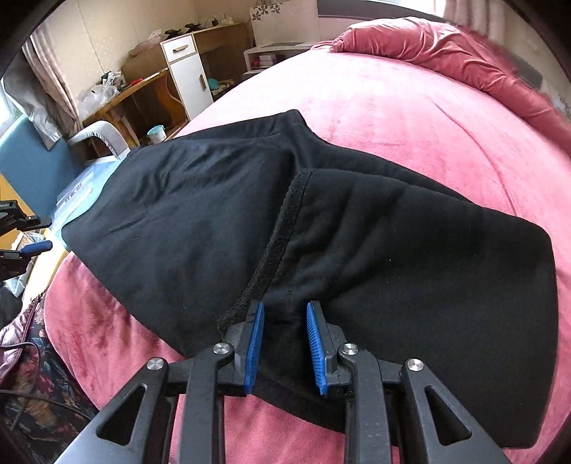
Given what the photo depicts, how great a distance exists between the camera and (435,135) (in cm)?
23.0

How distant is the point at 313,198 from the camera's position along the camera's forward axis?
5.45 inches

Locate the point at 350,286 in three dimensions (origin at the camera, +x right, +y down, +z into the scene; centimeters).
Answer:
(3.9, 2.2, 12.5)

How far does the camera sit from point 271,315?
0.13 metres

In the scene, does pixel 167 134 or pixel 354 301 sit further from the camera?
pixel 167 134

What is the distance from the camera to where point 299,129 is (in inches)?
8.25

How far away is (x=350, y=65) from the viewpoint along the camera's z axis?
0.47m

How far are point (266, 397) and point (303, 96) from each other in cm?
42.2

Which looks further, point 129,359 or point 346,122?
point 346,122

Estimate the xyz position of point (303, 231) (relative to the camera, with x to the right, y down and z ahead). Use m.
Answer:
(0.012, -0.011, 0.135)

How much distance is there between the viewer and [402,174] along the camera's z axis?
16.0 cm

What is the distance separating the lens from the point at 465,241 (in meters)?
0.11

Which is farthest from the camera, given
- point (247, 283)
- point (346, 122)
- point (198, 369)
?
point (346, 122)

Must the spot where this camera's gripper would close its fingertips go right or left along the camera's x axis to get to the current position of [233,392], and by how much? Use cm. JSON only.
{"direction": "left", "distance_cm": 1.9}

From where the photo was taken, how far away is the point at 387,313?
0.12 meters

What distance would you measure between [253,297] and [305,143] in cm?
15.6

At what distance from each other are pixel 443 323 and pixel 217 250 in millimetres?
168

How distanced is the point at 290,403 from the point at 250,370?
5.2 centimetres

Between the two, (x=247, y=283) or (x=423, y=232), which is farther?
(x=247, y=283)

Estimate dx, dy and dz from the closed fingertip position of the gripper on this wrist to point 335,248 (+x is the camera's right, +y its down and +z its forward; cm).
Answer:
(3.0, -3.6, 0.2)

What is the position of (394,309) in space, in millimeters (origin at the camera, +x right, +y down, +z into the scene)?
(65, 37, 115)

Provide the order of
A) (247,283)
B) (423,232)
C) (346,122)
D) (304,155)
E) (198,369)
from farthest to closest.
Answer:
(346,122)
(304,155)
(247,283)
(423,232)
(198,369)

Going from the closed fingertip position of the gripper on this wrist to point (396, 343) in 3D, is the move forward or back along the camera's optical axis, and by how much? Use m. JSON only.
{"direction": "back", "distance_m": 0.023}

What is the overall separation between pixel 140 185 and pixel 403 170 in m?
0.30

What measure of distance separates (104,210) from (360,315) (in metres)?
0.34

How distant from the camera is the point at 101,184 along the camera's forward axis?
0.57 metres

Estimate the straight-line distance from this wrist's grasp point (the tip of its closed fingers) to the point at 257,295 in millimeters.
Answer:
19
